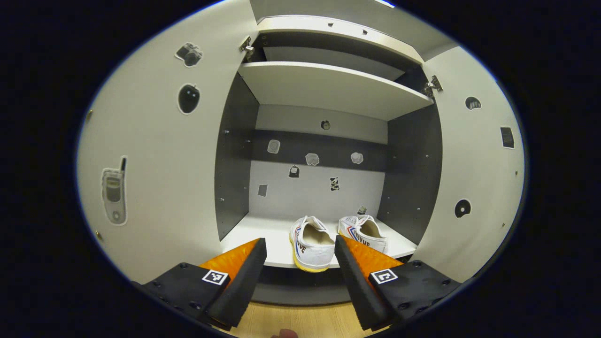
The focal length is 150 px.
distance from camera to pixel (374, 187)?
51.9 cm
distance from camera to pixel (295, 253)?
25.1 cm
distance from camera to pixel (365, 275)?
7.0 cm
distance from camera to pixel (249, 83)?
32.5 cm
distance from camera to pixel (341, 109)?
46.9 cm
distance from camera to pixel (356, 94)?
33.7 cm
